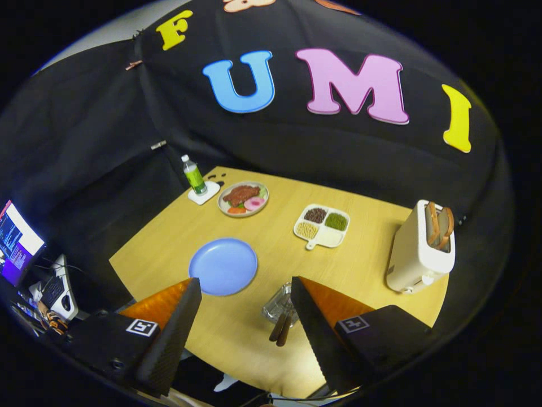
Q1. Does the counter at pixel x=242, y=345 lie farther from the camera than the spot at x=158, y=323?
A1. yes

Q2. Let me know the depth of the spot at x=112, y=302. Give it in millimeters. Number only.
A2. 759

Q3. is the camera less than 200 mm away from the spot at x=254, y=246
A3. no

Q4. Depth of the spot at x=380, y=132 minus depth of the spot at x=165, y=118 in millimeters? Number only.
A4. -355

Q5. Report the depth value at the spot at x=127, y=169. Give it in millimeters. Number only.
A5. 797

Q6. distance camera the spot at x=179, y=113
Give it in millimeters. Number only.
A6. 778

